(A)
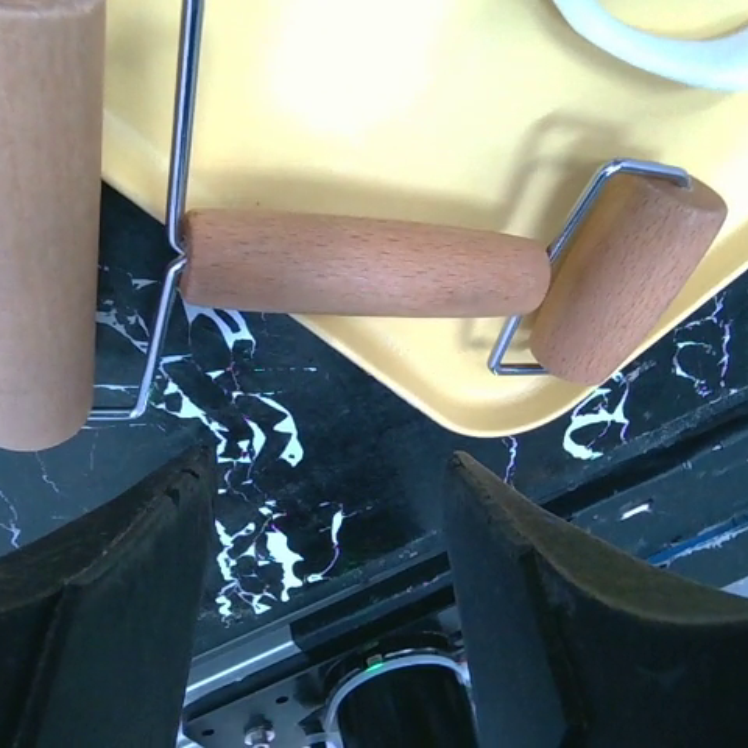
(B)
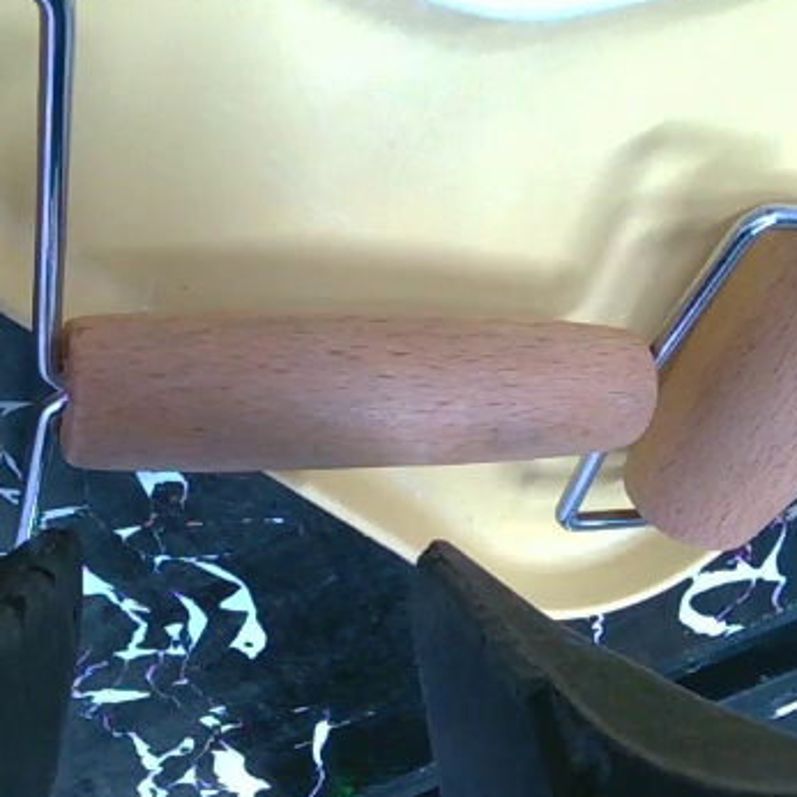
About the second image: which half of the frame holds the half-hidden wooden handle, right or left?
left
